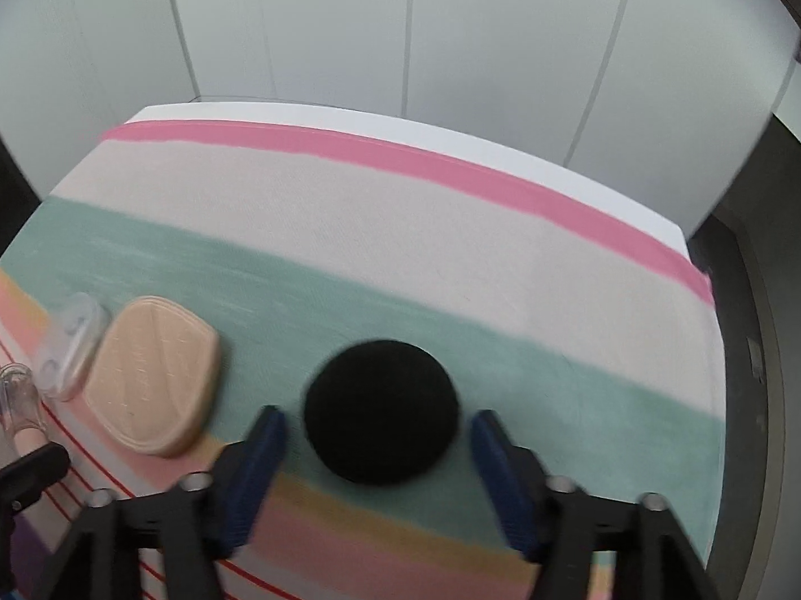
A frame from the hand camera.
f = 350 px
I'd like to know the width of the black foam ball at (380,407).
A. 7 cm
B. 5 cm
B
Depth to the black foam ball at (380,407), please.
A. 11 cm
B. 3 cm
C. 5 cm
A
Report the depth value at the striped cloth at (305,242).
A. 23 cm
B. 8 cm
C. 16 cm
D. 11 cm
C
